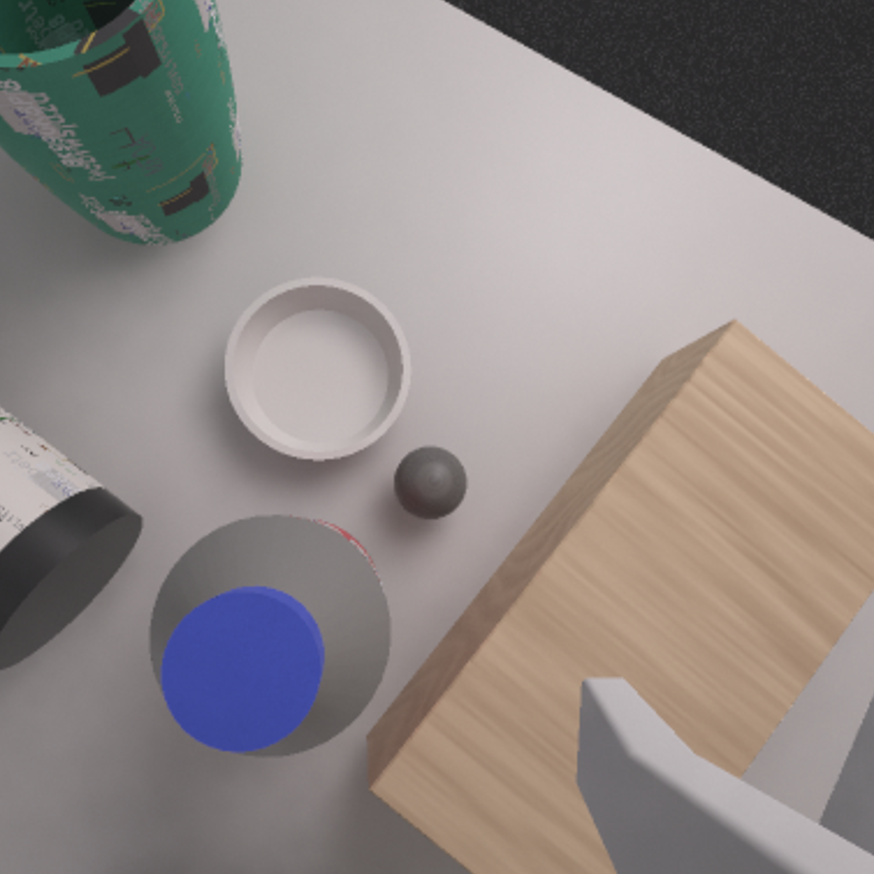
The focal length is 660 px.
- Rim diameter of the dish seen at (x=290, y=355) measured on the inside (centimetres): 6.5 centimetres
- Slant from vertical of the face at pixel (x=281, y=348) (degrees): 90 deg
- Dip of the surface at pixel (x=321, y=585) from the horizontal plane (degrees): 58 deg
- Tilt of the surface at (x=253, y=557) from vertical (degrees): 32 deg
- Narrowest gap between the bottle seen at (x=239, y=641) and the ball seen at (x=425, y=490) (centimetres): 2.2 centimetres
